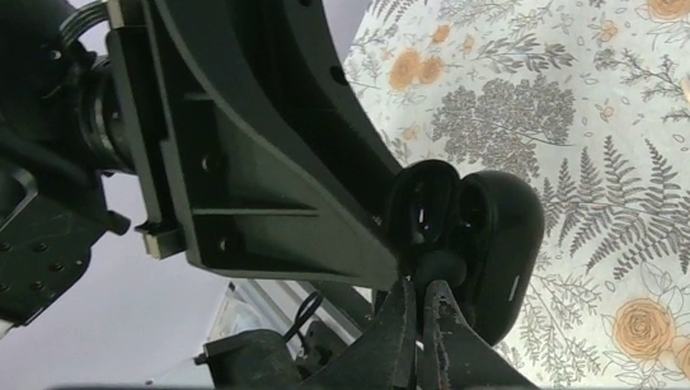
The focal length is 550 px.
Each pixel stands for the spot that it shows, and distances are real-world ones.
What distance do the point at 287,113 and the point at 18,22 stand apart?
0.11m

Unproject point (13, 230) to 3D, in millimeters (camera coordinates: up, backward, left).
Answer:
(-16, -263, 145)

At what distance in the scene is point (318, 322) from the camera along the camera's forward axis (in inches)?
23.38

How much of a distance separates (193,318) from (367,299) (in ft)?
1.06

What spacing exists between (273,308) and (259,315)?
34 mm

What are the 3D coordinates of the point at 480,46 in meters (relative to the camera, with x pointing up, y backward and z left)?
(0.139, -0.509, -0.128)

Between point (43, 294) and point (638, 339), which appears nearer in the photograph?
point (43, 294)

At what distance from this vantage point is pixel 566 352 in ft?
1.20

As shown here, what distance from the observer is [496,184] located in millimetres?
156

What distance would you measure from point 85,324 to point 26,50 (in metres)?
0.54

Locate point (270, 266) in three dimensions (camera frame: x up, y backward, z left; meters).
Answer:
(-0.025, -0.196, 0.025)

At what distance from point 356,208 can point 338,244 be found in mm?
14

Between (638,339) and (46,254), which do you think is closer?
(46,254)

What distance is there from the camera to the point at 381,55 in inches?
24.78

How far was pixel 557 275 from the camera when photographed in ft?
1.27

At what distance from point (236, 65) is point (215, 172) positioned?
0.125ft

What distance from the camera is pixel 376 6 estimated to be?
0.66 m

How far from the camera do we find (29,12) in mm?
237

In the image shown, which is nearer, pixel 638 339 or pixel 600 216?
pixel 638 339

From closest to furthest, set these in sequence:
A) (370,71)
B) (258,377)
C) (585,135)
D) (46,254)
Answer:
(46,254) → (585,135) → (258,377) → (370,71)

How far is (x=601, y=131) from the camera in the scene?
0.39 meters

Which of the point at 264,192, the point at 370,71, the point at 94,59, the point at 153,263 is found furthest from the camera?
the point at 153,263

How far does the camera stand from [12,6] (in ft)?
0.77
